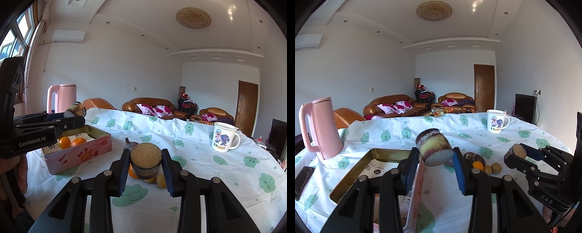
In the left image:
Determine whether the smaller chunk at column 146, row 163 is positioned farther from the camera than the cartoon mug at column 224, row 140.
no
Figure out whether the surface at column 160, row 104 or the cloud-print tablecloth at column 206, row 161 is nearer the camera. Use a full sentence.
Out of the cloud-print tablecloth at column 206, row 161 and the surface at column 160, row 104, closest to the camera is the cloud-print tablecloth at column 206, row 161.
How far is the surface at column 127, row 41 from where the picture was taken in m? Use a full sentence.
Relative to the camera, the surface at column 127, row 41 sits at a depth of 2.53 metres.
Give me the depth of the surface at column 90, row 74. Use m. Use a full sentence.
The surface at column 90, row 74 appears at a camera distance of 2.17 metres.
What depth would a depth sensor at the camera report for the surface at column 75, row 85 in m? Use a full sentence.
The surface at column 75, row 85 appears at a camera distance of 0.48 metres.
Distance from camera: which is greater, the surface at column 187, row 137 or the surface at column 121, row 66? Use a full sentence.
Between the surface at column 187, row 137 and the surface at column 121, row 66, the greater distance from the camera belongs to the surface at column 121, row 66.
